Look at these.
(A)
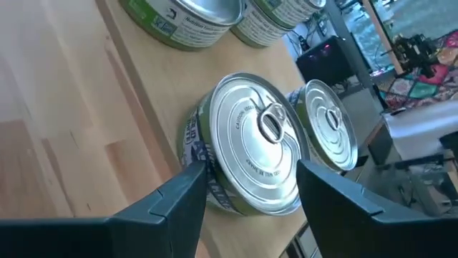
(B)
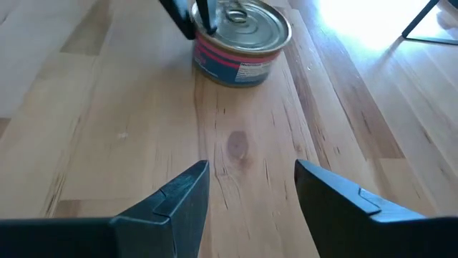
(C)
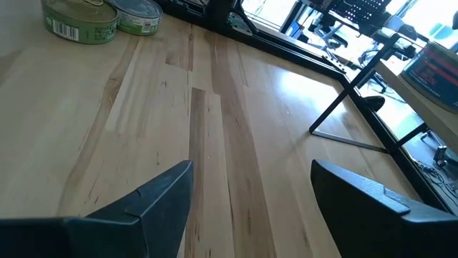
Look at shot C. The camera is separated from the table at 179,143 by 10.2 inches.
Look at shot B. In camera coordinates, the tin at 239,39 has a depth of 7.5 inches.
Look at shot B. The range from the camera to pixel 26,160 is 5.6 inches.
